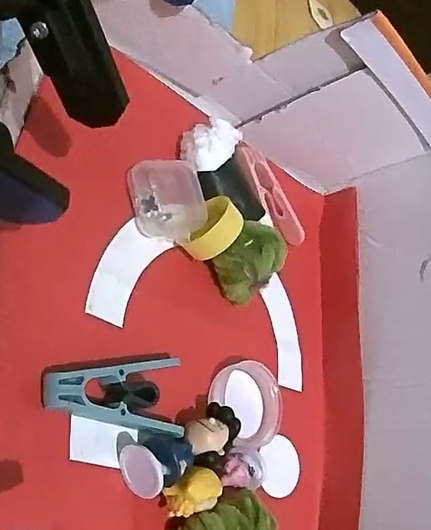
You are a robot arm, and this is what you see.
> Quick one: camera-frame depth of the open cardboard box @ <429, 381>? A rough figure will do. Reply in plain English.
0.25m from the camera.
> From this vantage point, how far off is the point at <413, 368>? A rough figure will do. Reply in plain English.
About 0.25m from the camera.
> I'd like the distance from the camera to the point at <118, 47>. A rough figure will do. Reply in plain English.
The depth is 0.24m.
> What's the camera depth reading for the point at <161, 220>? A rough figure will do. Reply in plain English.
Roughly 0.22m.
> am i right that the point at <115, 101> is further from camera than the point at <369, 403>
No
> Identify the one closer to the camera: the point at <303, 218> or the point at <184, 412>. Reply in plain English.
The point at <184, 412> sits closer.
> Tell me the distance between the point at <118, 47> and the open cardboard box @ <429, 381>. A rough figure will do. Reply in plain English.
I get 0.23m.
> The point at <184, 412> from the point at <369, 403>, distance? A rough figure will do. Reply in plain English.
Around 0.11m, point to point.
